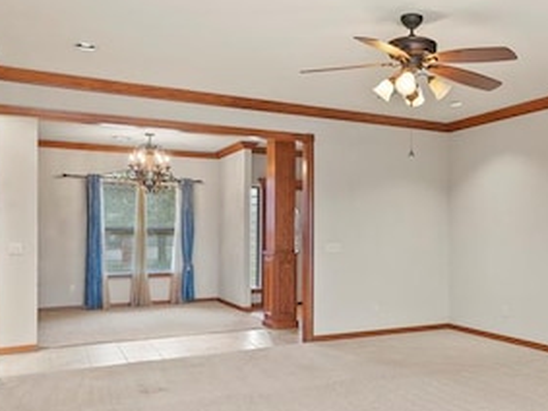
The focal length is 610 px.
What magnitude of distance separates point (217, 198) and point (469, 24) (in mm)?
7659

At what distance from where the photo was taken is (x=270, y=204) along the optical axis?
8.61m

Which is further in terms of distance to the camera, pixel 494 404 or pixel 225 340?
pixel 225 340

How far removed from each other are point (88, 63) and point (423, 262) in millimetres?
4343

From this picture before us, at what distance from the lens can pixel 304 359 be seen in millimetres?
6056

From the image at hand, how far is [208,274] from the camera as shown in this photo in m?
11.2

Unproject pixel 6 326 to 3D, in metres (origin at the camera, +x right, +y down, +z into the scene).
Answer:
(-2.75, 1.29, 6.97)

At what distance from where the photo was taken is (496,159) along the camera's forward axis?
6.76 meters

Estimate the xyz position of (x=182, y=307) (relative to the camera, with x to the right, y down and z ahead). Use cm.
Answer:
(-144, 170, 1044)

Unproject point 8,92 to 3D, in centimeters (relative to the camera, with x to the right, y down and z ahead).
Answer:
(-224, -96, 581)

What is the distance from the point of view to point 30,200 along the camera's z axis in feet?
23.4

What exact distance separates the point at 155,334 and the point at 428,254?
11.6 ft

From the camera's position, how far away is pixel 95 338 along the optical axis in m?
7.76

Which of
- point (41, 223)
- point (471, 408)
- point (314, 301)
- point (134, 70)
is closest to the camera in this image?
point (471, 408)

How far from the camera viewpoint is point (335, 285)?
7.02 m

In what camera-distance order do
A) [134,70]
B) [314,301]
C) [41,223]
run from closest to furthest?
[134,70] < [314,301] < [41,223]

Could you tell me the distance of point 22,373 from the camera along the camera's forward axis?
5.96 m

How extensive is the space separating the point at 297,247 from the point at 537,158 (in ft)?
13.0

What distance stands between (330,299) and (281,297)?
4.57 feet

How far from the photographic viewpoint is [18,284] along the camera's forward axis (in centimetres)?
700

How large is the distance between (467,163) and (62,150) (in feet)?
21.6

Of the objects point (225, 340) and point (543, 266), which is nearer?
point (543, 266)

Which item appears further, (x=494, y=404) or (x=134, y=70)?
(x=134, y=70)
